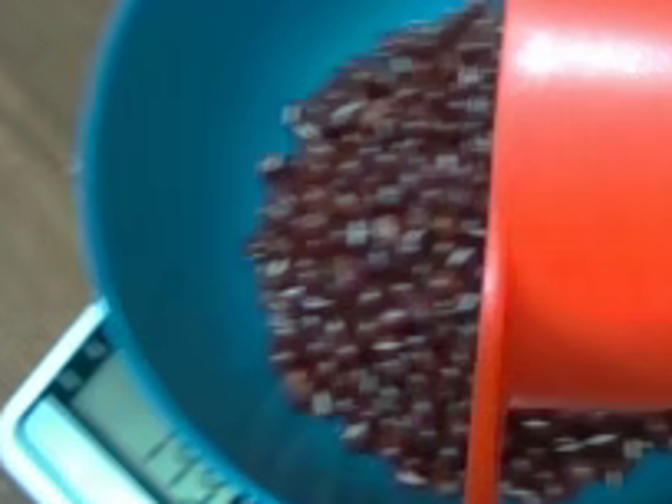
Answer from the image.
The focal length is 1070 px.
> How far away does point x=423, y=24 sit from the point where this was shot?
roughly 0.269 m
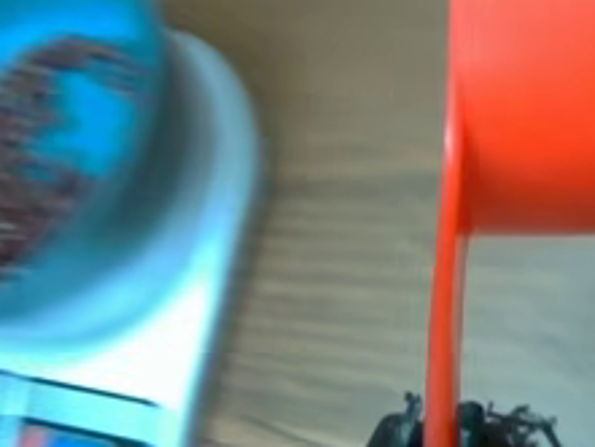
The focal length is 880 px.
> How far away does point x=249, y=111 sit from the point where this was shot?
roughly 0.389 m
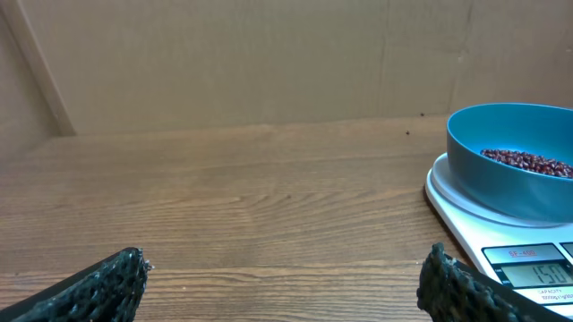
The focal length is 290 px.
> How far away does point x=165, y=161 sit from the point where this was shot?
roughly 0.516 m
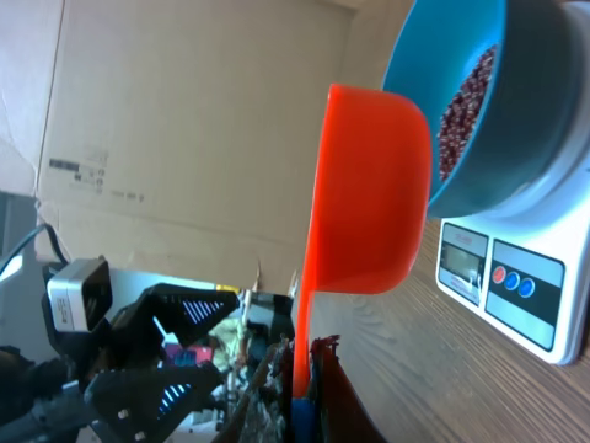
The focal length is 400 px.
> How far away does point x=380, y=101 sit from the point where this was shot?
roughly 0.097 m
